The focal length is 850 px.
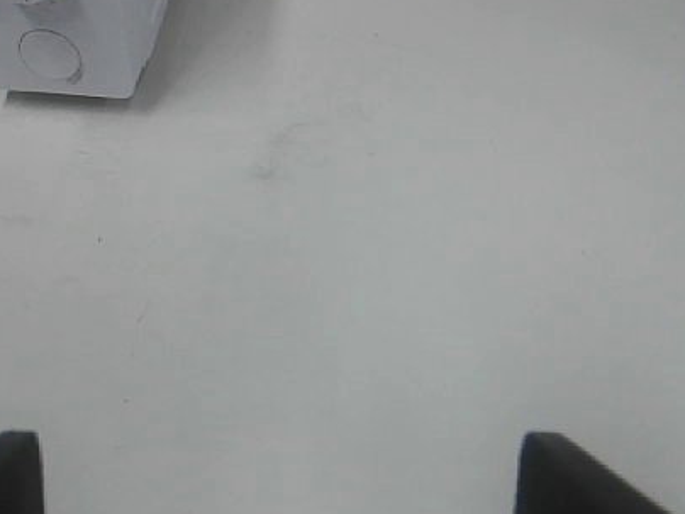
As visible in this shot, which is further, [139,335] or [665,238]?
[665,238]

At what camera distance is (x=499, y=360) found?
42.5 cm

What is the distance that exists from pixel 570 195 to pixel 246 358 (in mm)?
220

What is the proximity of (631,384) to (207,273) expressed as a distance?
21.9 centimetres

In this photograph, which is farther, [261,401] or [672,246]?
[672,246]

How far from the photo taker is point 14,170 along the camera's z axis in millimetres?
490

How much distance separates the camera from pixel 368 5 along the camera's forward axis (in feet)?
2.056

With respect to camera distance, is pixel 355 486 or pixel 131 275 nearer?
pixel 355 486

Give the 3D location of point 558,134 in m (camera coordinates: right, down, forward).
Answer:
(0.135, -0.076, 0.545)

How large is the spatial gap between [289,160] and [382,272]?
3.99 inches

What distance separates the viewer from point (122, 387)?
1.307ft

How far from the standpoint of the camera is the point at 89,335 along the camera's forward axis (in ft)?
1.369

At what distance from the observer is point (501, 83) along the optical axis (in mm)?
575

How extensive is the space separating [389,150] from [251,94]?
0.329ft

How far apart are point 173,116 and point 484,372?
25.4cm

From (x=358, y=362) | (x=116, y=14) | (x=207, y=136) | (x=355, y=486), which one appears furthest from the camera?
(x=207, y=136)

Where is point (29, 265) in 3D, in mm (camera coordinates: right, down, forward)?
(-167, 4, 444)

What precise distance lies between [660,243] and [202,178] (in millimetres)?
261

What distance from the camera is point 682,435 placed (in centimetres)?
40.5

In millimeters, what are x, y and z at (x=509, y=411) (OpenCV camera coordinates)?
(78, 73, 406)

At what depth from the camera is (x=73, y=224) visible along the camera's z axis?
46.5cm

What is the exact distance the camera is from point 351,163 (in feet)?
1.684

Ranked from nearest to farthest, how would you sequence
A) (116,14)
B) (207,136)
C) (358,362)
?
(358,362), (116,14), (207,136)
